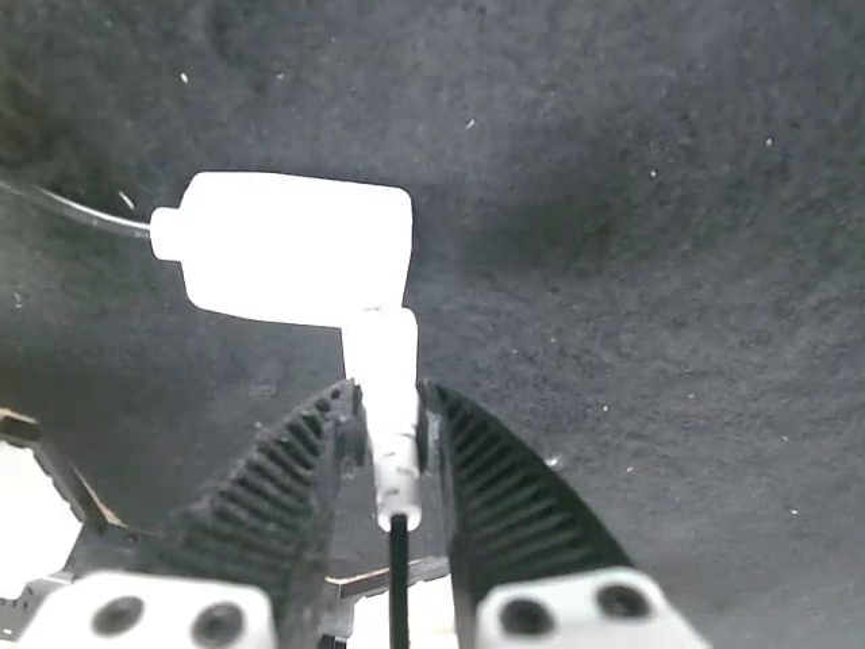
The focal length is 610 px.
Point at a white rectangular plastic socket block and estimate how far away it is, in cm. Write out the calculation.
Pixel: (272, 246)
Edges: (151, 234), (408, 262)
Apparent span = √((408 - 151)² + (262 - 234)²) = 259 px
Physical span ≈ 5.7 cm
Depth = focal length · physical span / apparent span = 610 · 5.7 / 259 = 13.4 cm
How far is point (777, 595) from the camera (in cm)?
26.3
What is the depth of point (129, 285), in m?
0.158
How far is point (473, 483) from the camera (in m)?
0.098
